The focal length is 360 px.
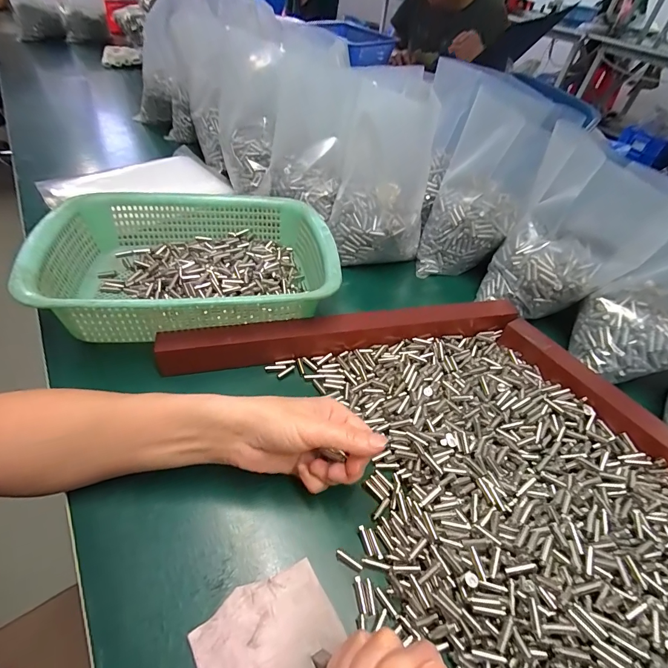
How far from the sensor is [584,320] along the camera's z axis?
1.364ft

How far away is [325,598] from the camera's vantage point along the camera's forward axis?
24.7 centimetres

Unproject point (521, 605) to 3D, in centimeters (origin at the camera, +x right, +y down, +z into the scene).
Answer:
(12.2, 17.8, 23.8)

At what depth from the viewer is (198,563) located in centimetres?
25.5

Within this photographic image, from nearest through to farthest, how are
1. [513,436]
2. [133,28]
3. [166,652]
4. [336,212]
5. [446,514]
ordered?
1. [166,652]
2. [446,514]
3. [513,436]
4. [336,212]
5. [133,28]

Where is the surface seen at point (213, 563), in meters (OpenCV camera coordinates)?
(-0.084, 0.161, 0.256)

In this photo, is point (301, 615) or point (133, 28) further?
point (133, 28)

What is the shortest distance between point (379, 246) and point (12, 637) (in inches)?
23.24

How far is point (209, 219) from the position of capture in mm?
488

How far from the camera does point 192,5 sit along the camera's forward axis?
24.06 inches

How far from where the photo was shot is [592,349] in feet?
1.30

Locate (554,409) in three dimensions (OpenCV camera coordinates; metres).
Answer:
(0.219, 0.076, 0.363)

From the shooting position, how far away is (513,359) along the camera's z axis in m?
0.41

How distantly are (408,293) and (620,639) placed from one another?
1.398ft

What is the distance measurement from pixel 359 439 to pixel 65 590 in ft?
1.35

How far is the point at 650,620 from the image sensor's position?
0.23 meters

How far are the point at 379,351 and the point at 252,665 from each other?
274 millimetres

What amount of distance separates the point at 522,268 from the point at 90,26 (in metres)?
1.58

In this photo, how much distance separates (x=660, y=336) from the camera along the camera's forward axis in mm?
366

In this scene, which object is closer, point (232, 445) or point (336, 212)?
point (232, 445)

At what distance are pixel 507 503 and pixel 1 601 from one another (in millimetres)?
504

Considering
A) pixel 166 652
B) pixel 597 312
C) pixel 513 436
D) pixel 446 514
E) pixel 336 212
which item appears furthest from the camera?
pixel 336 212

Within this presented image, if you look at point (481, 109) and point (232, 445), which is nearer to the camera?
point (232, 445)
